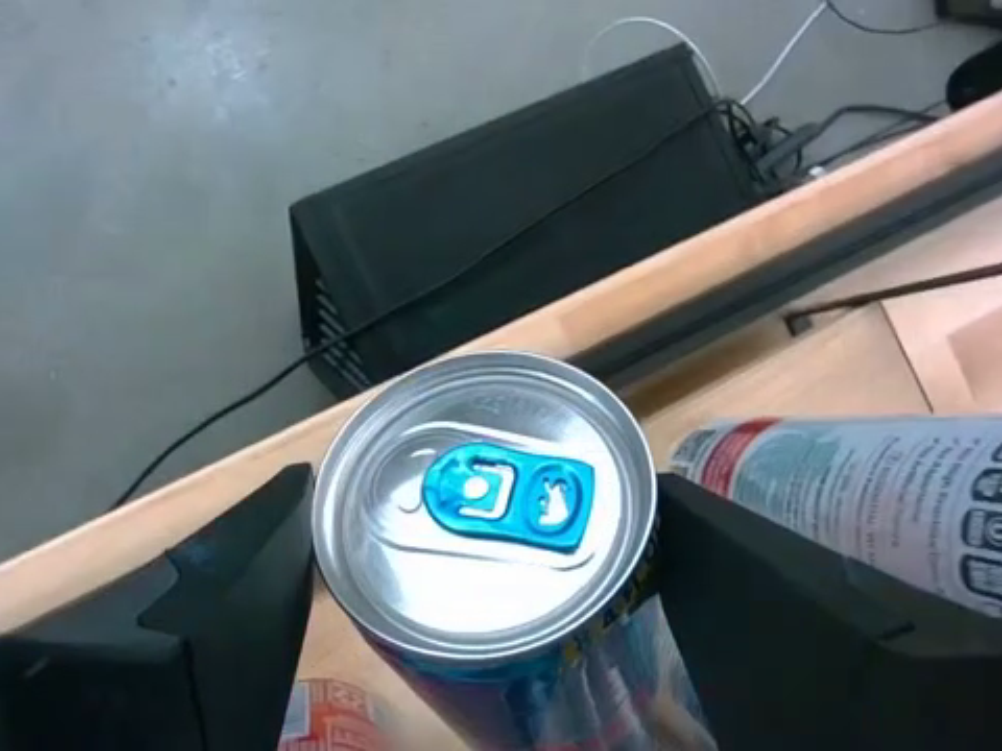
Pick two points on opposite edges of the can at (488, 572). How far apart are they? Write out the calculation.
Real size ≈ 4.2 cm
Opposite edges: (338, 604), (654, 537)
Size in the image = √((654 − 338)² + (604 − 537)²) = 323 px
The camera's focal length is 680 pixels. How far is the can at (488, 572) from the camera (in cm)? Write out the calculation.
Distance from the camera = focal length × real size / size in the image = 680 × 4.2 / 323 = 8.8 cm
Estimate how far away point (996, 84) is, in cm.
42.6
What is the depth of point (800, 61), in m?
1.226
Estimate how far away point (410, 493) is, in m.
0.098
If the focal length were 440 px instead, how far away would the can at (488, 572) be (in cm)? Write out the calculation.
Distance from the camera = focal length × real size / size in the image = 440 × 4.2 / 323 = 5.7 cm
